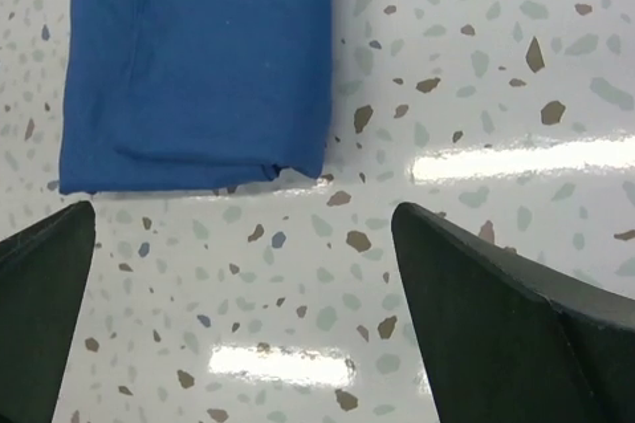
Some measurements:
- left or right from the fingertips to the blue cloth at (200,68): Left.
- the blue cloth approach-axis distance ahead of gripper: 24.6 cm.
